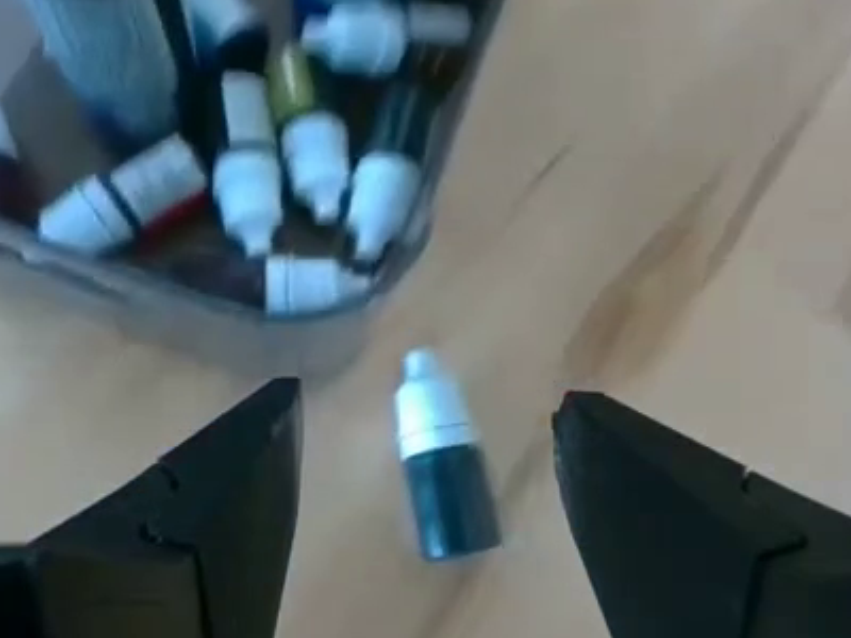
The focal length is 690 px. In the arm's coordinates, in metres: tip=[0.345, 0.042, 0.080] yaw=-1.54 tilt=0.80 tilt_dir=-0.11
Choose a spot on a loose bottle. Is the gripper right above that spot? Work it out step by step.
Loose bottle: at (441, 460)
Where the gripper would land: (372, 488)
Offset right in the picture: about 0.014 m
Offset up in the picture: about 0.004 m
Picture right, in the arm's axes = (cos(yaw), sin(yaw)) = (cos(-1.54), sin(-1.54)) = (0.031, -1.000)
Picture up, in the arm's axes = (-sin(yaw), cos(yaw)) = (1.000, 0.031)
Move = offset right * picture right + offset up * picture up = 0.014 * (0.031, -1.000) + 0.004 * (1.000, 0.031) = (0.004, -0.014) m
New position = tip + move = (0.345, 0.042) + (0.004, -0.014) = (0.349, 0.028) m
Length of the move = sqrt(0.004^2 + (-0.014)^2) = 0.015 m
Lined up (within 0.02 m)? 0.015 < 0.02, so yes
